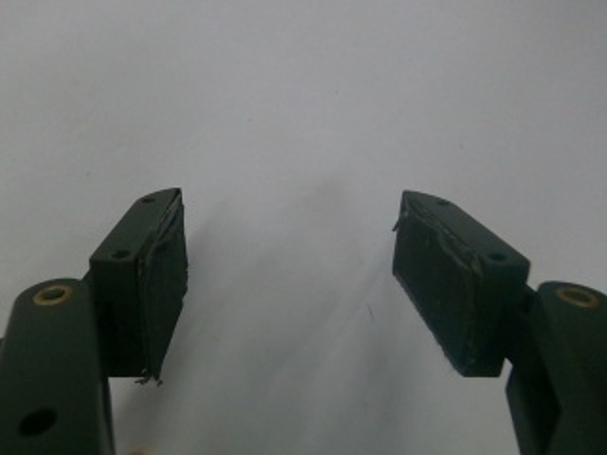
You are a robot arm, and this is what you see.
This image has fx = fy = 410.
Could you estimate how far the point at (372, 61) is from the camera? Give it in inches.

5.8

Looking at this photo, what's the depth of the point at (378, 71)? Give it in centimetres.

14.8

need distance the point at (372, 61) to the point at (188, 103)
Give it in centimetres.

6.7

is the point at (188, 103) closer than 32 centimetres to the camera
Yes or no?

yes

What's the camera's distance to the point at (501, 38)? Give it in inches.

6.4

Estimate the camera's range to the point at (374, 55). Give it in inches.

5.9

